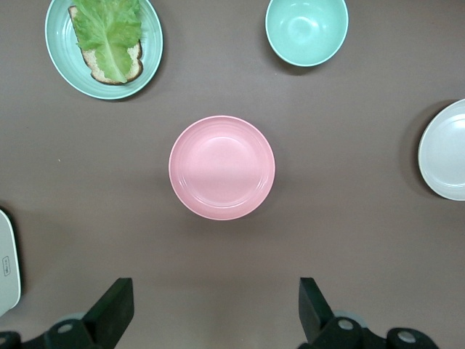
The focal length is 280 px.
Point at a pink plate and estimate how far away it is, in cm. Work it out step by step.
Location: (222, 167)
Endpoints: (168, 167), (275, 167)
Span in pixels = 275 − 168 = 107 px
Actual span ≈ 19.8 cm
Distance from the camera = focal length × actual span / span in pixels = 280 × 19.8 / 107 = 51.8 cm
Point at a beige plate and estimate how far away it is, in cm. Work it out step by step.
Location: (447, 150)
Endpoints: (441, 111), (441, 195)
Span in pixels = 195 − 111 = 84 px
Actual span ≈ 16.2 cm
Distance from the camera = focal length × actual span / span in pixels = 280 × 16.2 / 84 = 54.0 cm
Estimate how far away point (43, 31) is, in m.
0.502
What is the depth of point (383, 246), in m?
0.585
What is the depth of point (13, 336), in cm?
9.9
